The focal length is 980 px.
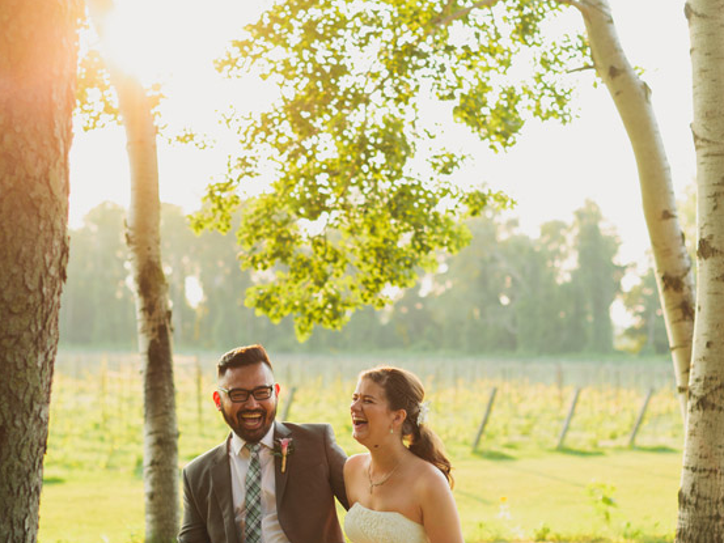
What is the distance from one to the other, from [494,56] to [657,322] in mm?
69630

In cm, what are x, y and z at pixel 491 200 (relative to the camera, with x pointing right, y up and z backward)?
(146, 80, -1114)

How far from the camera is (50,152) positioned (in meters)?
3.03

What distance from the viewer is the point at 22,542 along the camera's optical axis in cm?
304

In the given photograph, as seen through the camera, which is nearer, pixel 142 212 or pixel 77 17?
pixel 77 17

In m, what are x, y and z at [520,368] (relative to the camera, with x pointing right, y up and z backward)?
(7.41, -4.54, -46.06)

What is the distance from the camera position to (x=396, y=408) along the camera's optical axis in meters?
3.81

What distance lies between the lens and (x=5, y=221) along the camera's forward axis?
9.66 feet

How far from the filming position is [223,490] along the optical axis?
4.05 metres

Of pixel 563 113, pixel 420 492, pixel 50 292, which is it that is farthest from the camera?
pixel 563 113

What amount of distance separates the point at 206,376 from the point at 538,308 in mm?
37079

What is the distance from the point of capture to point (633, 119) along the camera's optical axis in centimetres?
809

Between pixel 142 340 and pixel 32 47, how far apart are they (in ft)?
20.2

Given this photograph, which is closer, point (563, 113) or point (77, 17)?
point (77, 17)

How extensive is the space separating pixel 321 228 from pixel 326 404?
66.5 feet

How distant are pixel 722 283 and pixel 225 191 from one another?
4.78 metres

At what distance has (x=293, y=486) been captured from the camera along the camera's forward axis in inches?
157

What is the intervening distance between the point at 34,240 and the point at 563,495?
492 inches

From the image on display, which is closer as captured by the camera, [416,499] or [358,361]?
[416,499]

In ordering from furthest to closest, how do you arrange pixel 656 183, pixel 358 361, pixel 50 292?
1. pixel 358 361
2. pixel 656 183
3. pixel 50 292

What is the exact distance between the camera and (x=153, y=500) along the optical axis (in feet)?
29.8

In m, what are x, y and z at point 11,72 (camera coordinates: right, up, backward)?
(-1.07, 0.61, -2.98)

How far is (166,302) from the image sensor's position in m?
9.13
